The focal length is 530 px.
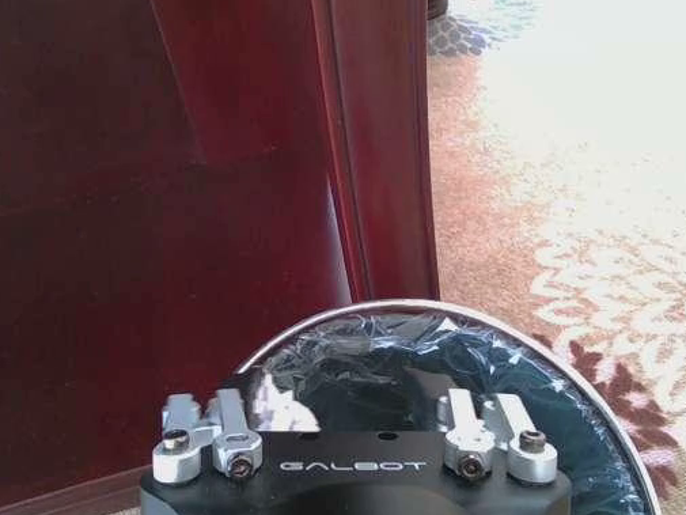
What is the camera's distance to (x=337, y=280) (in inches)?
23.23

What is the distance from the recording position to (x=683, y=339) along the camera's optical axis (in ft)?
1.966

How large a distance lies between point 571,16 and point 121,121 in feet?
3.065

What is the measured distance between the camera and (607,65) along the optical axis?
0.983 m

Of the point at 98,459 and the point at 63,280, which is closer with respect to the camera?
the point at 98,459

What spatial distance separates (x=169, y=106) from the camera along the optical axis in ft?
2.232

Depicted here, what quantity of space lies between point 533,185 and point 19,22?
2.259 ft

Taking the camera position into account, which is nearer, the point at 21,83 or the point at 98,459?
the point at 98,459

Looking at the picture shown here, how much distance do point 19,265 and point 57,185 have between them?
12.3 cm

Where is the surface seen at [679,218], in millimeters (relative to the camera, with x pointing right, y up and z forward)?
(438, 51, 718)

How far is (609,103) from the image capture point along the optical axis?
0.901m

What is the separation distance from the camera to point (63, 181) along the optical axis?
0.699 metres

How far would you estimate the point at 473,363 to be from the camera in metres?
0.336

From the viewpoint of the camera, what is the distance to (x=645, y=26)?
1.067 m

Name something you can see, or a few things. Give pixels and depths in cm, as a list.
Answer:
- bin (588, 462): 28.1 cm

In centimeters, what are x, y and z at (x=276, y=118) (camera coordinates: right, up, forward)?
(-9.2, 19.1, 73.1)

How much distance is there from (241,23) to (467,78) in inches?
19.66

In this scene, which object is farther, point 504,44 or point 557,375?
point 504,44
